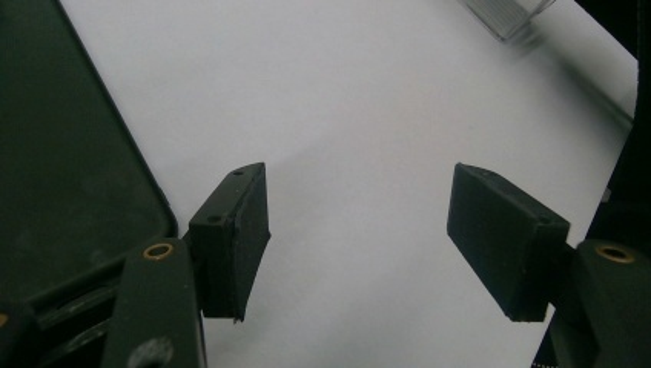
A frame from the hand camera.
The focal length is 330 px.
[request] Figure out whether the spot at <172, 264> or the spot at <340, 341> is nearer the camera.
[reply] the spot at <172, 264>
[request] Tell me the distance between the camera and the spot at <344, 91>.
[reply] approximately 0.213 meters
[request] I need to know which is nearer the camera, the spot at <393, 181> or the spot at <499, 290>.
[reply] the spot at <499, 290>
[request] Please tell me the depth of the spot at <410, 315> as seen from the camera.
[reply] approximately 0.166 meters
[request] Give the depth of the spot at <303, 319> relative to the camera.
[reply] approximately 0.146 meters
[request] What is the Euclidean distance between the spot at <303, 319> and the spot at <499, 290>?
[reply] approximately 0.089 meters
